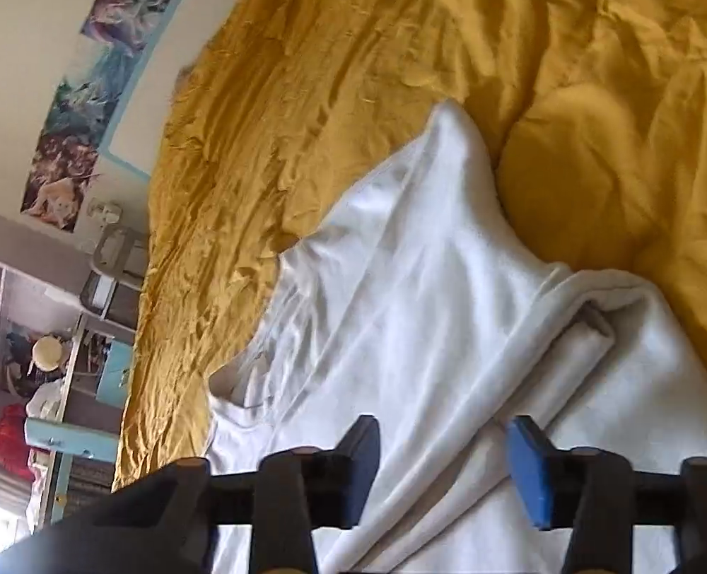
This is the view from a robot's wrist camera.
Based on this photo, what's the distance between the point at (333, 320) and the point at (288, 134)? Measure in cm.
51.1
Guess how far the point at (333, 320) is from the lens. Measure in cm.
36.3
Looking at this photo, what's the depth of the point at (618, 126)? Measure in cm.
17.8
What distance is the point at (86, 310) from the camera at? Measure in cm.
178.6
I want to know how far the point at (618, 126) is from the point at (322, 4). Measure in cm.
119.7
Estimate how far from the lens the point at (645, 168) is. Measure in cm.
15.9
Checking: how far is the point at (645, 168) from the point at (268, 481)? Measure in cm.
15.6
